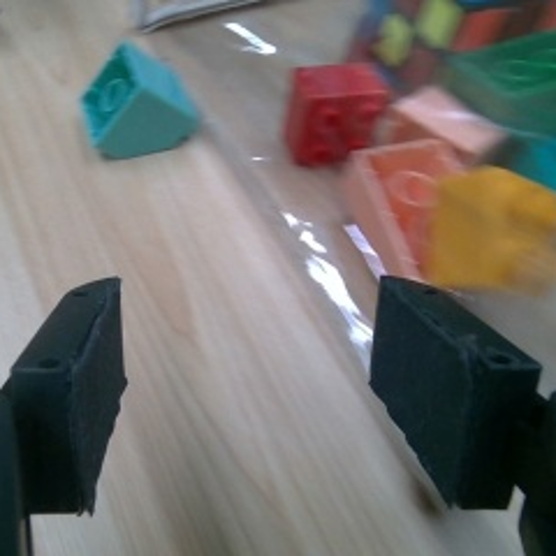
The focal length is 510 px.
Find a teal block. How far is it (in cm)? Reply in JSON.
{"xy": [135, 103], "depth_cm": 18.3}
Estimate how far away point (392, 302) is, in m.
0.093
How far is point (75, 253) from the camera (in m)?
0.175
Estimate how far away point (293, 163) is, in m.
0.201
